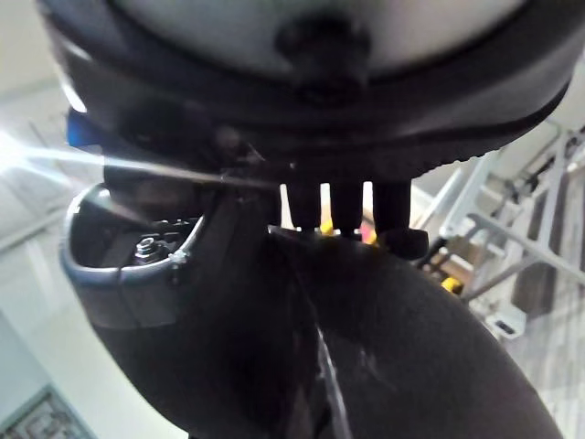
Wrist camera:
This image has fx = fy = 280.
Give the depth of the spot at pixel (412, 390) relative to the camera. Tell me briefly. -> Depth: 5.7 centimeters.
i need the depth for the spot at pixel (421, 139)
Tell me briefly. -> The camera is 6.4 centimeters from the spot at pixel (421, 139).
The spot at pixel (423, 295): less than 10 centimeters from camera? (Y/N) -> Y
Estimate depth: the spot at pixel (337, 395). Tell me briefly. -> About 5.6 centimeters from the camera.
